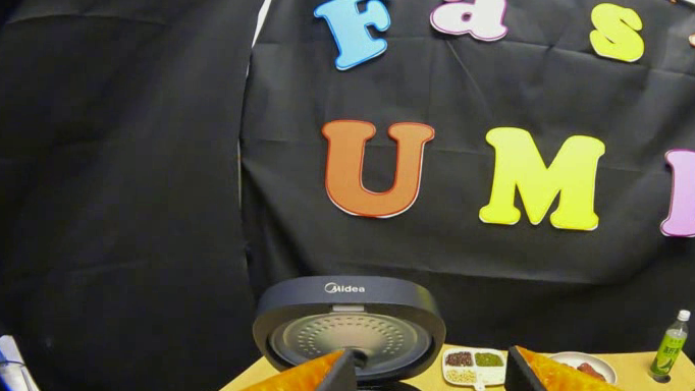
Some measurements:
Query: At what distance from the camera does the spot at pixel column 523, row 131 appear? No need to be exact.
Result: Somewhere near 74 cm.
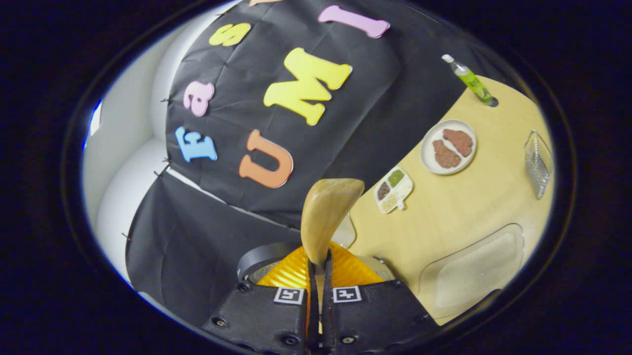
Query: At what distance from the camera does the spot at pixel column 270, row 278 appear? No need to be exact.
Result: Somewhere near 8 cm.
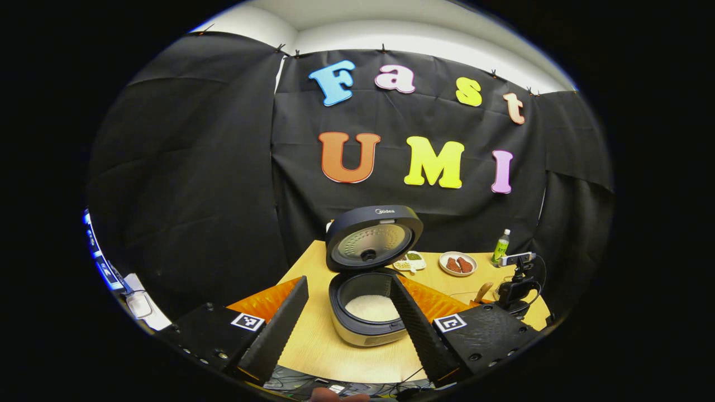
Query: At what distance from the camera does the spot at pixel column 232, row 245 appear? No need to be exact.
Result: Somewhere near 67 cm.
